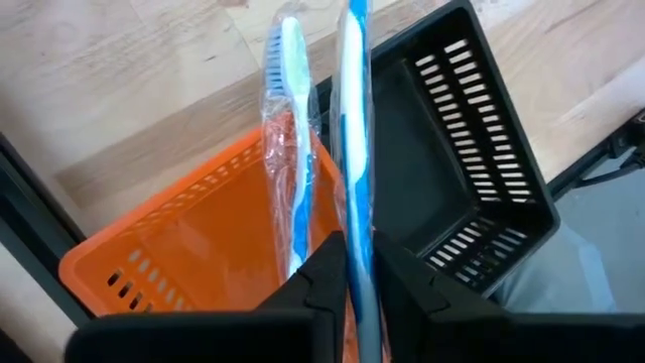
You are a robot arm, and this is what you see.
The estimated depth of the blue toothbrush located at (353, 121) from the camera is 85 mm.
The camera depth at the orange basket located at (203, 242) is 189 mm.
The extra depth of the surface at (536, 94) over the surface at (147, 37) is 96 mm.
The z-distance from the camera to the surface at (91, 94) is 164 mm.
Of the surface at (33, 338) and the surface at (551, 116), nearest the camera position is the surface at (33, 338).
In this photo, of the surface at (334, 43) and the surface at (348, 167), the one closer to the camera is the surface at (348, 167).
A straight line from the blue toothbrush located at (353, 121) to the orange basket located at (203, 242) would be 139 mm long.
